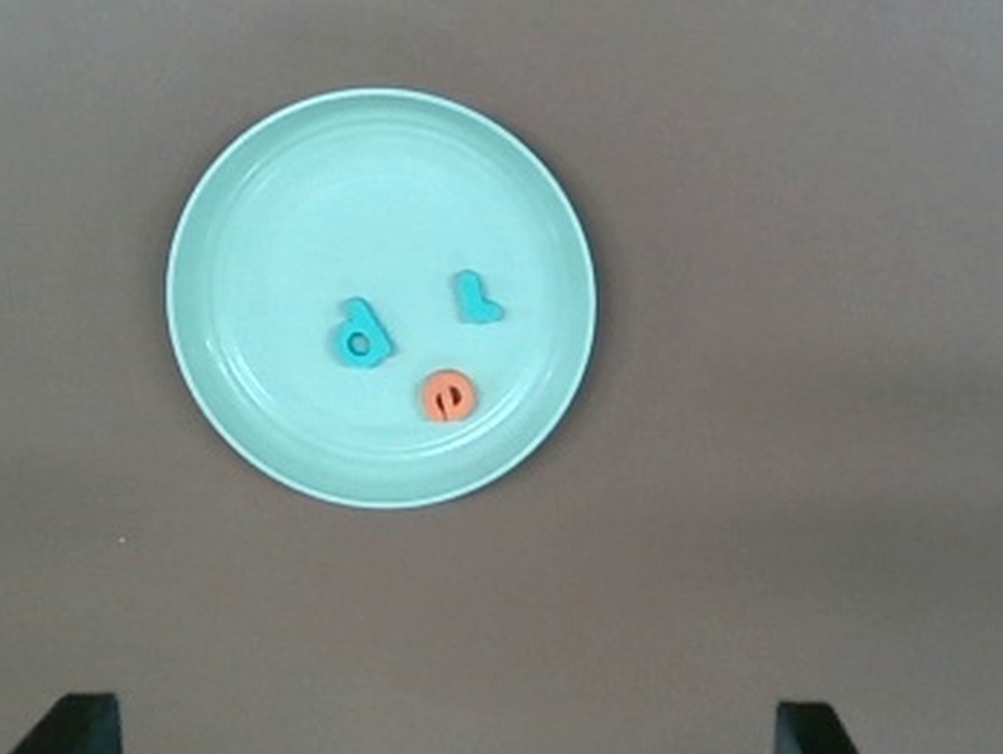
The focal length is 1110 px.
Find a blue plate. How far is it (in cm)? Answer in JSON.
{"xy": [382, 273], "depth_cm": 53.2}
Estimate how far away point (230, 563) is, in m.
0.57
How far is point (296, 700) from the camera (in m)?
0.58
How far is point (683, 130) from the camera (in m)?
0.53
